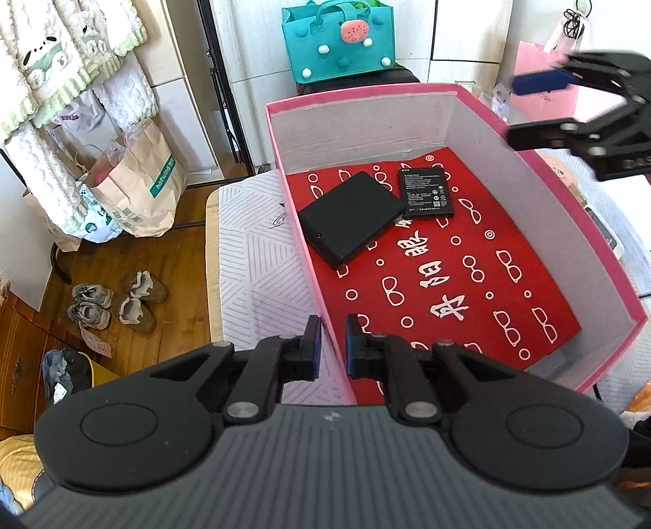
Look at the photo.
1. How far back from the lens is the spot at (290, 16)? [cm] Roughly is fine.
62 centimetres
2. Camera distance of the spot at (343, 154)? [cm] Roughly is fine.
31 centimetres
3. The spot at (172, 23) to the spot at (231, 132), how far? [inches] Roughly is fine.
20 inches
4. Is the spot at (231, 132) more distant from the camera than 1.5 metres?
no
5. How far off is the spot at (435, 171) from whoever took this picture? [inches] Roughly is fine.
12 inches
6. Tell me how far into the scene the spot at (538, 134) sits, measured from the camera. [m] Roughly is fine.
0.14 metres
